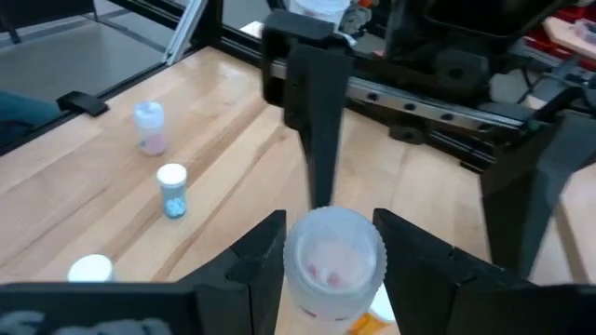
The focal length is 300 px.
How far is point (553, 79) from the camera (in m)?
2.243
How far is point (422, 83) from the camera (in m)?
0.149
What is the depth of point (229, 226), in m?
0.333
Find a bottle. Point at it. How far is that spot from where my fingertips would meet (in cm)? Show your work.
Where the fingertips would meet: at (328, 220), depth ≈ 10.9 cm
Bottle: at (147, 110), depth ≈ 33.9 cm
Forward = object depth − fingertip depth = 33.9 − 10.9 = 23.0 cm
Right of the fingertips ≈ -18.2 cm
Down from the fingertips ≈ -8.5 cm
Total distance = √(forward² + right² + down²) = √(23.0² + (-18.2)² + (-8.5)²) = 30.5 cm
